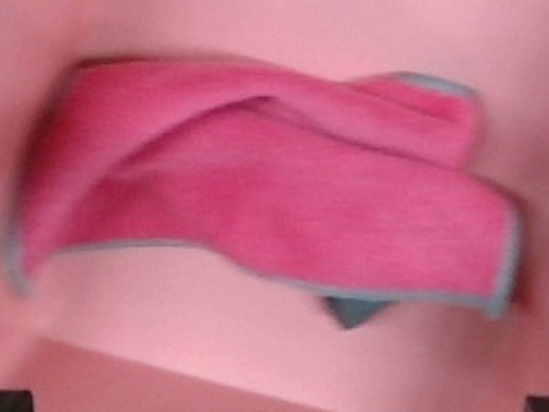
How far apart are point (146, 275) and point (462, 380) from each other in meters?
0.16

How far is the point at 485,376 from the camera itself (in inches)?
15.93

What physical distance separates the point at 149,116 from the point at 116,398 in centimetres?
14.2

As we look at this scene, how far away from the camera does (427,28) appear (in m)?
0.34

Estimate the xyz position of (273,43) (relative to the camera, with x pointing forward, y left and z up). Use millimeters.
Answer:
(354, 0, 70)

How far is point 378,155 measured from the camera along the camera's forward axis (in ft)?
1.12

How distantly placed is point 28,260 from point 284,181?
0.369 ft

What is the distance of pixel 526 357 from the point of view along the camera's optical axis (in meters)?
0.37

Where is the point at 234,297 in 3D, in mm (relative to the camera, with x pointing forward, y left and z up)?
(402, 18, -42)

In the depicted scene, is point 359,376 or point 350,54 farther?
point 359,376

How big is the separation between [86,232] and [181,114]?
0.09 meters

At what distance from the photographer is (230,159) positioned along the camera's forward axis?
0.35 m

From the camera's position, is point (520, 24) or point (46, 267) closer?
point (520, 24)

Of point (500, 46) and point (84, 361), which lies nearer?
point (500, 46)

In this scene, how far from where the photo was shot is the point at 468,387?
0.41 m

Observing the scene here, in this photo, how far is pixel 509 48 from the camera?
1.129 ft

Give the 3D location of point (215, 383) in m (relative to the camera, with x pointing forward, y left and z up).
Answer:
(0.420, 0.028, -0.085)

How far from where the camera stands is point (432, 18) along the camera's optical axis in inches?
13.49

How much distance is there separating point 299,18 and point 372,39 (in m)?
0.03

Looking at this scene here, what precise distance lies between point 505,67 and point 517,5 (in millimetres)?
27

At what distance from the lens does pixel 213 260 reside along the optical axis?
0.40 metres
